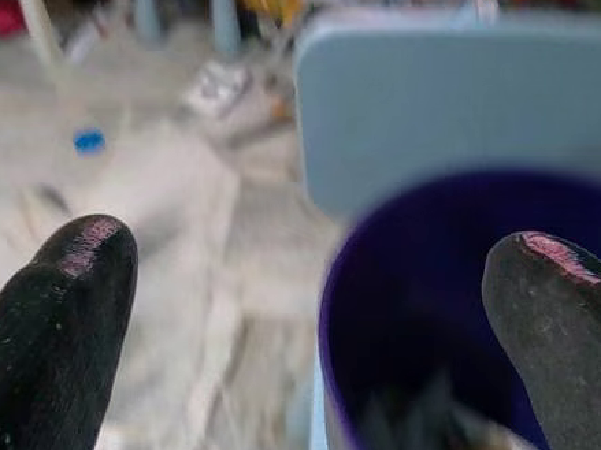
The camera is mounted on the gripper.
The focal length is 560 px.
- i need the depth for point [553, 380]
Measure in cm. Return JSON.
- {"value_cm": 8.6}
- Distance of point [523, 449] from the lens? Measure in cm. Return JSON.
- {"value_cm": 52.8}
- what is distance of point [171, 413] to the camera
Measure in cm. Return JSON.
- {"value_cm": 87.4}
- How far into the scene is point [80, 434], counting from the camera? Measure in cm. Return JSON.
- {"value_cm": 7.3}
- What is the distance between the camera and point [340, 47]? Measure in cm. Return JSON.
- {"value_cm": 43.2}
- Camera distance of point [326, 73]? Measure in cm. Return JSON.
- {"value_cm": 44.5}
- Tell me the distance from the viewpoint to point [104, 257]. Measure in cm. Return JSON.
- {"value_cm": 8.4}
